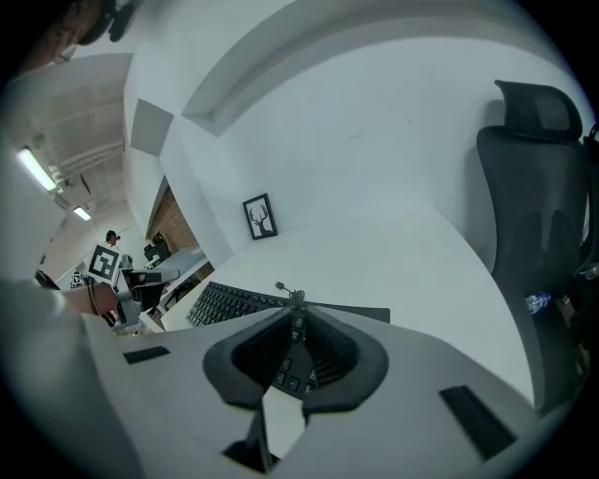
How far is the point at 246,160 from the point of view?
0.579 m

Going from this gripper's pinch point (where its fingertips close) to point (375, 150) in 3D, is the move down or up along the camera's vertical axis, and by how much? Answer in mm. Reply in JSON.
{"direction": "up", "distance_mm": 320}

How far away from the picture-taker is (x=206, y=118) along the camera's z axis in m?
0.507

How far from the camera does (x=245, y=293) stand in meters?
0.285

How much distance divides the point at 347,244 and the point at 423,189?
31.1 cm

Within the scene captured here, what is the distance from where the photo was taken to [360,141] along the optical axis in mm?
370

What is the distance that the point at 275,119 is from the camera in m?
0.436

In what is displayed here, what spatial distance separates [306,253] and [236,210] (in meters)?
0.454

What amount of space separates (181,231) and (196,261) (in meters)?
0.899

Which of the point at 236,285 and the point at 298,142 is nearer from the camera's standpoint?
the point at 236,285

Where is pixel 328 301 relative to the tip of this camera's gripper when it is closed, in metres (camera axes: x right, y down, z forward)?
(0.060, 0.065, 0.133)

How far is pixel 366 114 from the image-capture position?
320 mm

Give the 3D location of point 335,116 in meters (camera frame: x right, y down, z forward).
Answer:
(0.116, -0.380, 0.360)

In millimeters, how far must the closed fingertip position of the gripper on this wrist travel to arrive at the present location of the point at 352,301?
161

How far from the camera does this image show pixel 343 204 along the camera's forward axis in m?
0.498

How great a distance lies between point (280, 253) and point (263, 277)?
12.6cm

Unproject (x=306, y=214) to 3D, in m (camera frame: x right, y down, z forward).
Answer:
(0.032, -0.093, 0.589)

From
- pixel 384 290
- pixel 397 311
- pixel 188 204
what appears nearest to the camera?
pixel 397 311

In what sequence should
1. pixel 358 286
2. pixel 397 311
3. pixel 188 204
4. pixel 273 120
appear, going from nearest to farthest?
pixel 397 311 → pixel 358 286 → pixel 273 120 → pixel 188 204

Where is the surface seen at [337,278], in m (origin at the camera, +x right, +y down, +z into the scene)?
(0.081, 0.088, 0.285)

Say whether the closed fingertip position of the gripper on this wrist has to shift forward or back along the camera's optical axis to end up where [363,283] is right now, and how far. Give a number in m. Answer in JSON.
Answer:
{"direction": "forward", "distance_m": 0.141}

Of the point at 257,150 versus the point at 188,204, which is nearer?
the point at 257,150

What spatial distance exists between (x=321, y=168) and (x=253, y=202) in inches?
14.48

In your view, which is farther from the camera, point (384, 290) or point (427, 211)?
point (427, 211)

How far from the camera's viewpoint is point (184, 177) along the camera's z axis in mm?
554

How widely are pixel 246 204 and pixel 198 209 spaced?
247 millimetres

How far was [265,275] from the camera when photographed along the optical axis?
388 millimetres
